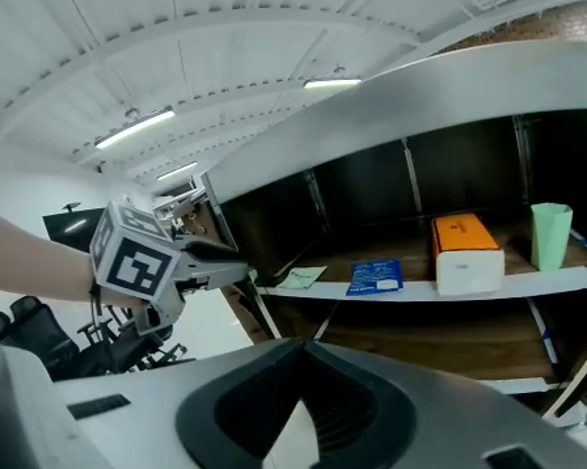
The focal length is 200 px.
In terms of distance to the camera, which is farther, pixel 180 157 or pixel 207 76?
pixel 180 157

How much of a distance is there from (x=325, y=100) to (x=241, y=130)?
5.199 meters

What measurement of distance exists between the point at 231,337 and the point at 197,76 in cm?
323.3

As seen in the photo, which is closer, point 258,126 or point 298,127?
point 298,127

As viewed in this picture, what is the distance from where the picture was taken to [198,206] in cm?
49.6

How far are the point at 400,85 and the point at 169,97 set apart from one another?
11.651 feet

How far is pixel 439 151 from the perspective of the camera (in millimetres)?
484

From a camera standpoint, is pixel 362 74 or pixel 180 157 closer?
pixel 362 74

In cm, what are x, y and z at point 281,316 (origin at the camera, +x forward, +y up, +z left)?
(52.5, -22.8, 3.7)

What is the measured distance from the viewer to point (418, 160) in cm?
53.0

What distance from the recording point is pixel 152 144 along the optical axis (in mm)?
3648

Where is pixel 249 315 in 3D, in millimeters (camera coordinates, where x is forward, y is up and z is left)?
(668, -285, 159)

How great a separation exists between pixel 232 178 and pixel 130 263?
24.6cm

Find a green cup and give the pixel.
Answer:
[553,235]

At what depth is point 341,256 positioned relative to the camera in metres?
0.508

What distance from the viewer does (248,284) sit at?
0.486m

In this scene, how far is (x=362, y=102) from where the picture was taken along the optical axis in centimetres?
19.8

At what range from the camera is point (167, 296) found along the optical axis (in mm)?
196
